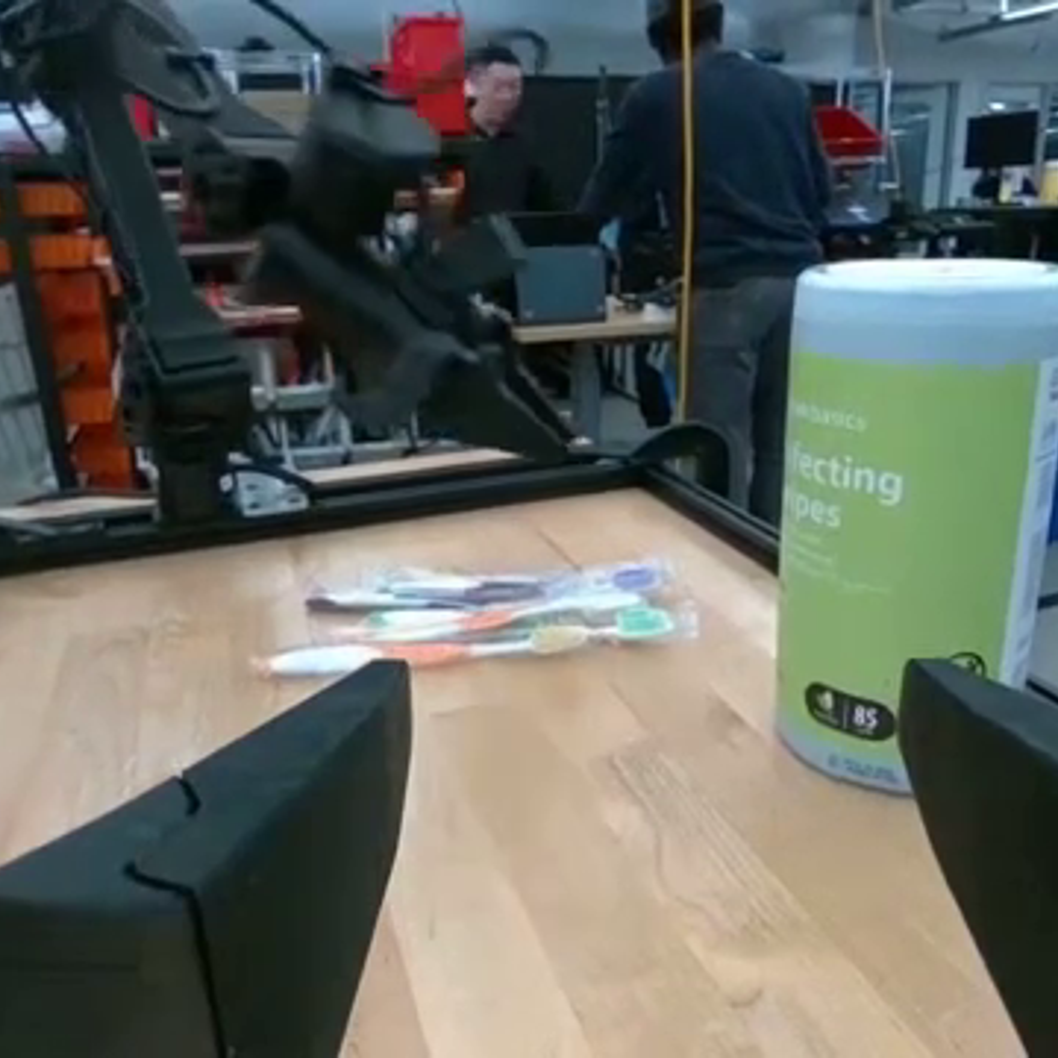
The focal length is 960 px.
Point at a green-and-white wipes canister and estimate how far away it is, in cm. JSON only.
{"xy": [933, 339], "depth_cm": 33.6}
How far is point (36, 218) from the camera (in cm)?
234.8
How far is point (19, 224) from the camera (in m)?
2.34
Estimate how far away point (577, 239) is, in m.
2.42
